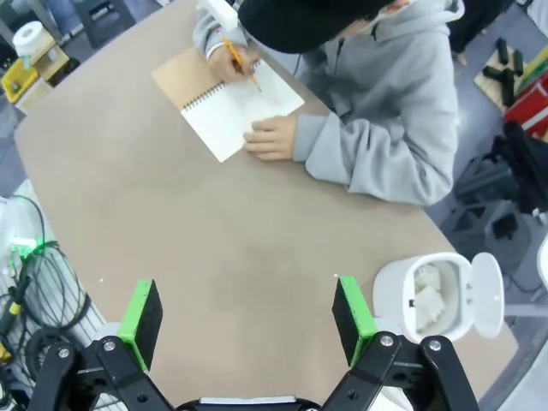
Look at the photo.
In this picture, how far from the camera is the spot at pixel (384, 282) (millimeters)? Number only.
479
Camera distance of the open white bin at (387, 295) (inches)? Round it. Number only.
18
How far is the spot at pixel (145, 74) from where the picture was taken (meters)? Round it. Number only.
0.61
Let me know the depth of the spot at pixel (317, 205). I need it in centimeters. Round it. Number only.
55
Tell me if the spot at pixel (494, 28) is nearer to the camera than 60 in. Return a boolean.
false
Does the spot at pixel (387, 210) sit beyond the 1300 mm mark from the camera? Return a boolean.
false
